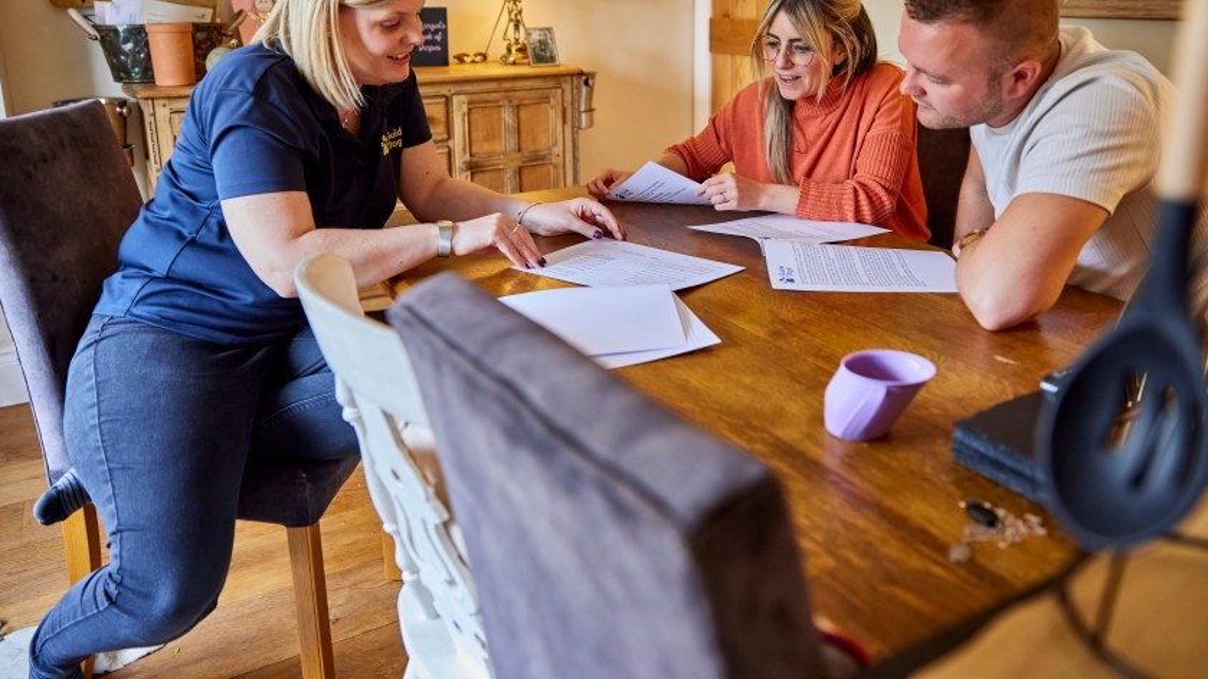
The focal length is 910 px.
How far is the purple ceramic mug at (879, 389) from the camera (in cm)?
86.3
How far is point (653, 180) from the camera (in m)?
1.876
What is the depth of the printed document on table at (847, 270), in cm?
142.6
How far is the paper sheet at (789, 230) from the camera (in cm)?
169.5
